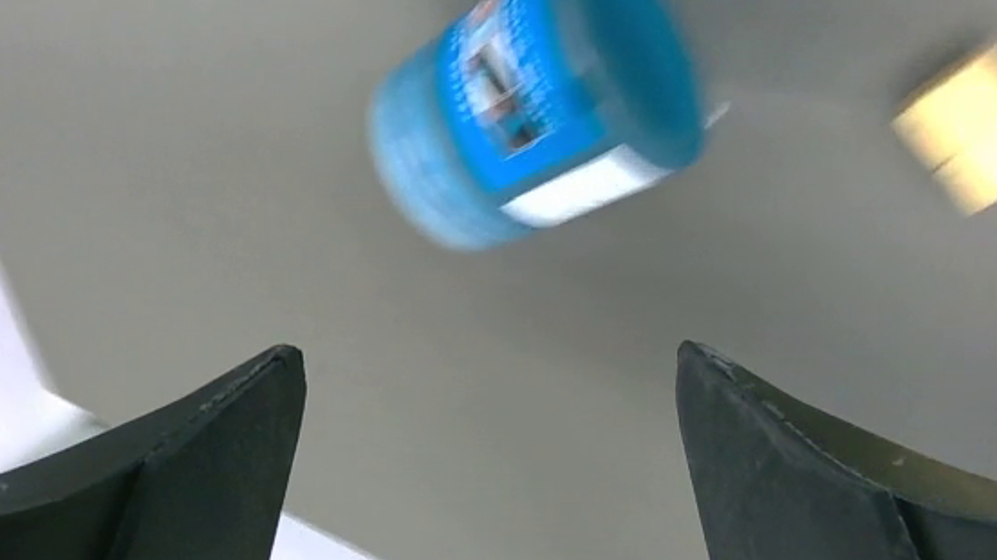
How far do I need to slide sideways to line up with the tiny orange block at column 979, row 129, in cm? 11.8 centimeters to the right
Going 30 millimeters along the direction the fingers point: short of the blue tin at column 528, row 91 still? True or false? True
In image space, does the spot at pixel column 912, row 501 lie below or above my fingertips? Below
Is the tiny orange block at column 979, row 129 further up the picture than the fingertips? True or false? True
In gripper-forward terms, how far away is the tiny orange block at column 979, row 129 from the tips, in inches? Approx. 2.1 inches
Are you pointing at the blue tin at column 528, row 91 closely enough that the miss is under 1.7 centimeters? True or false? False
